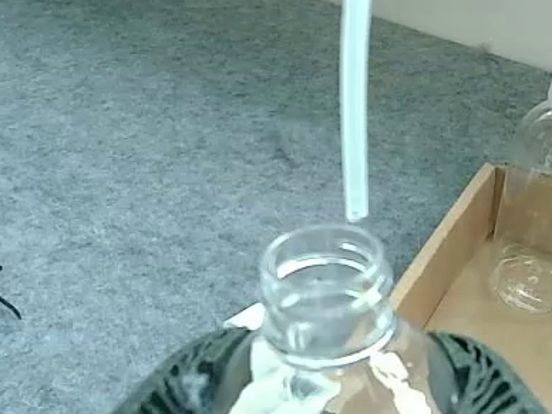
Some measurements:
- am i right that the point at (x=424, y=403) is further from camera than the point at (x=158, y=78)
Answer yes or no.
- no
- I'd like to know how much farther the point at (x=110, y=184) is than the point at (x=249, y=303) from where the camera is.
- Something like 7.5 cm.
- Relative to the camera, is the point at (x=325, y=22) nearer than the point at (x=205, y=107)? Answer yes or no.
- no
- I want to know how far the point at (x=296, y=123) is from the camera.
- It's about 40.3 cm away.
